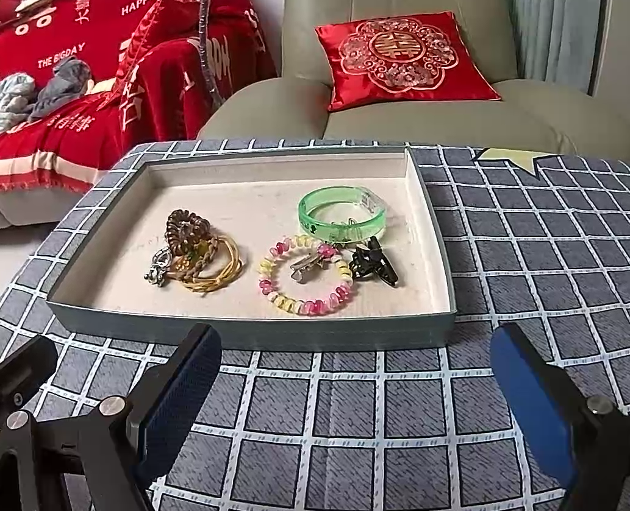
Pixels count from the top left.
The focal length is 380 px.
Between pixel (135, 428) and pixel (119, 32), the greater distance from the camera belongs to pixel (119, 32).
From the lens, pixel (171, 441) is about 7.4 cm away.
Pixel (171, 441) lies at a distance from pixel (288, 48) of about 122.2 cm.
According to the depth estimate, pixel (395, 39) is 83.3 cm from the camera.
